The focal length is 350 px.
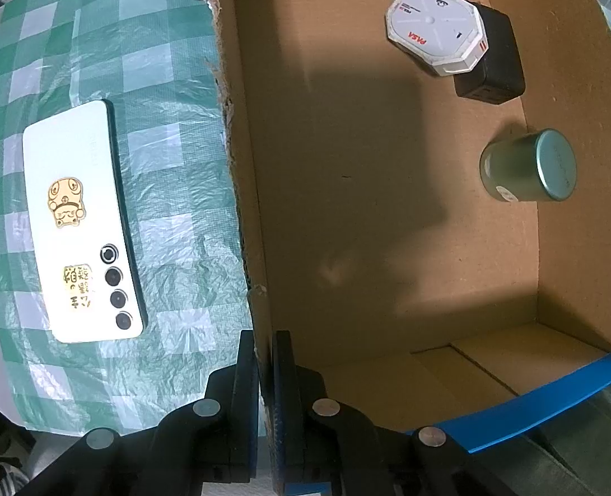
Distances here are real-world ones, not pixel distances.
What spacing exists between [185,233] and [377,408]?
0.492 feet

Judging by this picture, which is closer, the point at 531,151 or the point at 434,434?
the point at 434,434

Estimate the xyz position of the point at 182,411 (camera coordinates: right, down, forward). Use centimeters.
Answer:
(-2.9, 4.0, 7.2)

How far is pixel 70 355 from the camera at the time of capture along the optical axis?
197 millimetres

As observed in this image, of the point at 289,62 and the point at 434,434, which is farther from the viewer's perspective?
the point at 289,62

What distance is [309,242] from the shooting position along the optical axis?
0.684 feet

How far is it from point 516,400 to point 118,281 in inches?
9.33

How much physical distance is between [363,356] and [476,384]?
0.079 metres

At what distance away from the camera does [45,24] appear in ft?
0.556

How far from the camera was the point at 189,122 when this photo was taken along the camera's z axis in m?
0.194

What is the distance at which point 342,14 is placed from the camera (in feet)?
0.652

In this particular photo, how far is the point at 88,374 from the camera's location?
0.655ft

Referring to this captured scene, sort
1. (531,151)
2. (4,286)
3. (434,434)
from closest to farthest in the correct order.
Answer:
(434,434), (531,151), (4,286)

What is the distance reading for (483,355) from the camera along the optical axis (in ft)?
0.654

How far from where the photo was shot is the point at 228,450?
0.224 ft

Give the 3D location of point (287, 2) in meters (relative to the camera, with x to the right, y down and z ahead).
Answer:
(-0.007, -0.169, 0.193)

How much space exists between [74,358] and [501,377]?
0.285m

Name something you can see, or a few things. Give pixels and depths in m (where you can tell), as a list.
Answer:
- white phone [78,224]: 0.186 m
- black cube [495,64]: 0.174 m
- green tin [529,166]: 0.167 m
- cardboard box [241,165]
- white octagonal box [434,26]: 0.171 m
